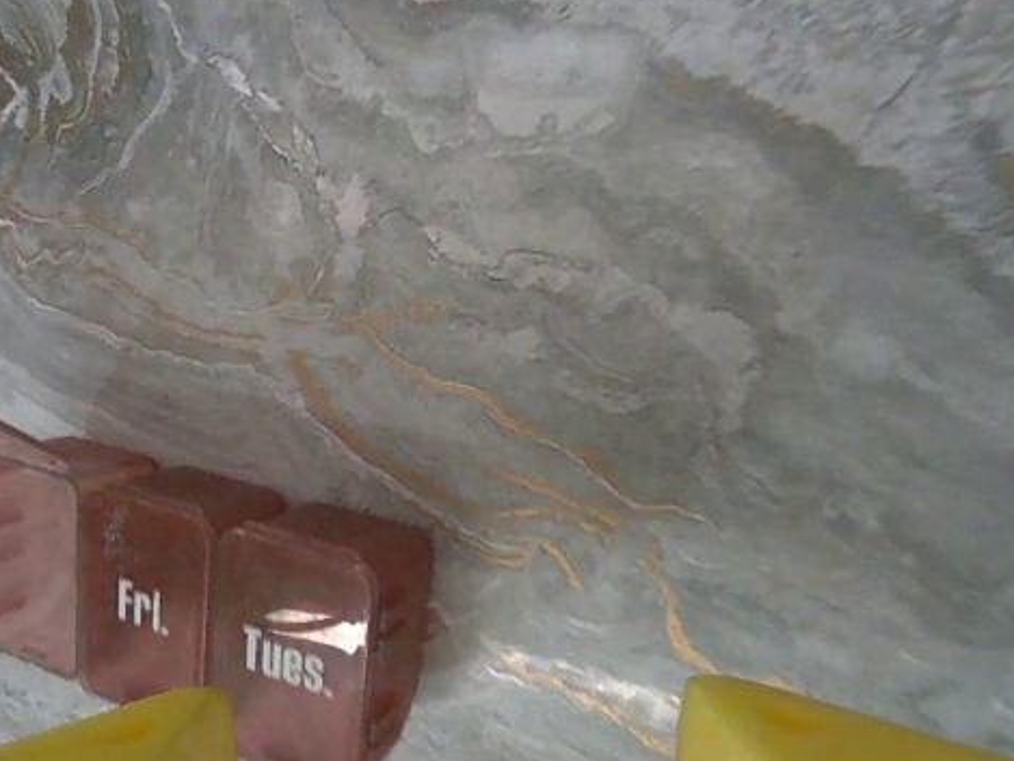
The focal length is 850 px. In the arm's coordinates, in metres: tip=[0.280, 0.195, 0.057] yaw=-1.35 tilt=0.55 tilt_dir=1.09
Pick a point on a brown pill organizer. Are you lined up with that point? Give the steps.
Brown pill organizer: at (135, 576)
Spot straight below the gripper: (571, 604)
Offset right in the picture ≈ -0.066 m
Offset up in the picture ≈ 0.004 m
Picture right, in the arm's axes = (cos(yaw), sin(yaw)) = (cos(-1.35), sin(-1.35)) = (0.219, -0.976)
Picture up, in the arm's axes = (-sin(yaw), cos(yaw)) = (0.976, 0.219)
Move = offset right · picture right + offset up · picture up = -0.066 · (0.219, -0.976) + 0.004 · (0.976, 0.219) = (-0.011, 0.065) m
New position = tip + move = (0.280, 0.195) + (-0.011, 0.065) = (0.269, 0.260) m
Distance to move = √((-0.011)² + 0.065²) = 0.066 m
Lined up (within 0.02 m)? 0.066 ≥ 0.02, so no
